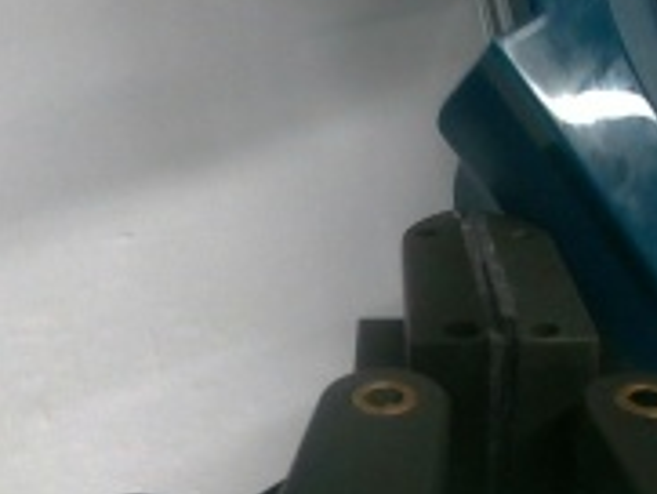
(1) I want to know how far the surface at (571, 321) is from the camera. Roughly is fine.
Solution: ~0.08 metres
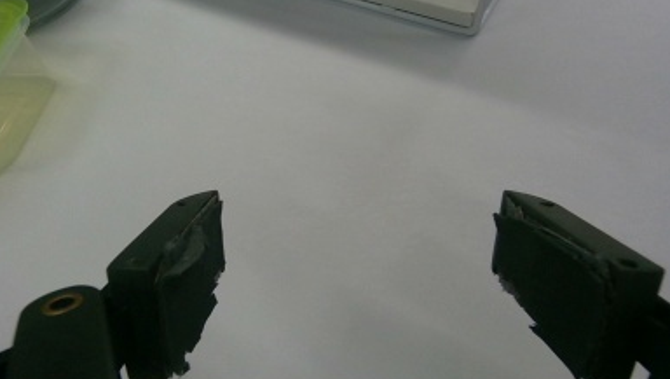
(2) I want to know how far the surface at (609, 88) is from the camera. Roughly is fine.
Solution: ~0.21 metres
